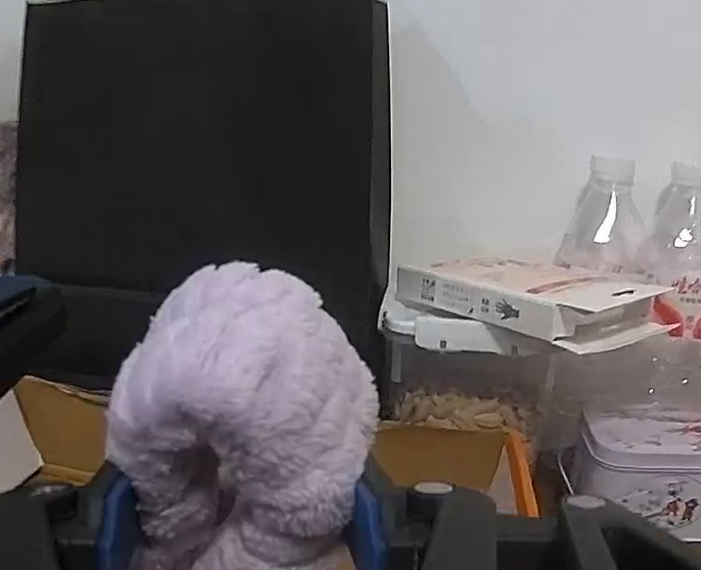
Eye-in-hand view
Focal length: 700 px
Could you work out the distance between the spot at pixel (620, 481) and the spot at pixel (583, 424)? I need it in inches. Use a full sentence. As the crow flies, the spot at pixel (620, 481) to the spot at pixel (583, 424) is 2.2 inches.
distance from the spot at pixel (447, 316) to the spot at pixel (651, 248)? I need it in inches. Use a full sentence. The straight-line distance between the spot at pixel (447, 316) and the spot at pixel (651, 248) is 7.2 inches.
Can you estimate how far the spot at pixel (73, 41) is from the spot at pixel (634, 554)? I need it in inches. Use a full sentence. Taking depth into account, the spot at pixel (634, 554) and the spot at pixel (73, 41) are 17.7 inches apart.
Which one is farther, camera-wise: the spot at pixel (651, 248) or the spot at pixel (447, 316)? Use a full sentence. Out of the spot at pixel (651, 248) and the spot at pixel (447, 316), the one further from the camera is the spot at pixel (651, 248).
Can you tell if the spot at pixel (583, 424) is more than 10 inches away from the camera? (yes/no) yes
